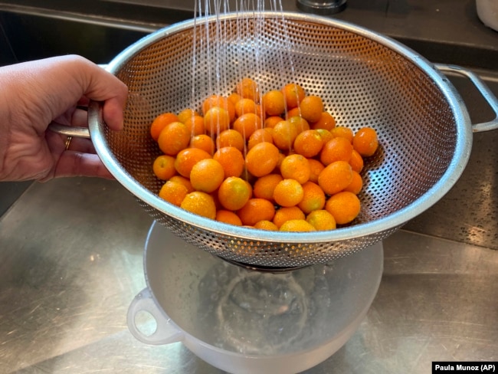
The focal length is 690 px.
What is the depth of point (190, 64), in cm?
61.5
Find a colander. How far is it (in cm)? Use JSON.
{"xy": [325, 73], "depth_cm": 62.1}
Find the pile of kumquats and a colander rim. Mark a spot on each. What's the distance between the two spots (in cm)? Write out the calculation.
Pile of kumquats: pixel (262, 159), depth ≈ 54.4 cm
Colander rim: pixel (278, 235), depth ≈ 43.8 cm
Gap across the image ≈ 5.3 cm
Depth gap = 54.4 − 43.8 = 10.6 cm
Straight-line distance = √(gap across the image² + depth gap²) = √(5.3² + 10.6²) = 11.9 cm
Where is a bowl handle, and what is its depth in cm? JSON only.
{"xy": [160, 318], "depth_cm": 54.5}
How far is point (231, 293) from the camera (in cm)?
63.1
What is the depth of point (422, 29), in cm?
63.2
